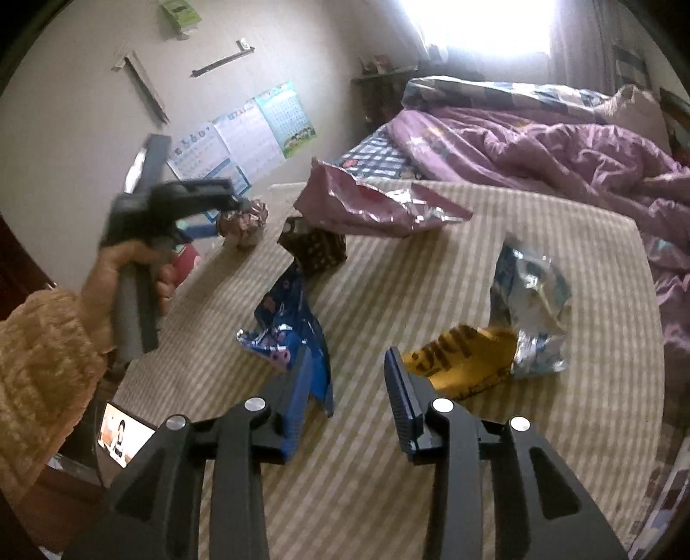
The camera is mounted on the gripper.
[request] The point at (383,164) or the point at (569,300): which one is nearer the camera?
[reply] the point at (569,300)
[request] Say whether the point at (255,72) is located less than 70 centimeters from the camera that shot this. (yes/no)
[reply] no
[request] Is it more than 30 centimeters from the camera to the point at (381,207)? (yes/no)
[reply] no
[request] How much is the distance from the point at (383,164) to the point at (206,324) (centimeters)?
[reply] 103.1 centimeters
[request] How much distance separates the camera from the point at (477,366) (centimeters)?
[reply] 12.0 centimeters
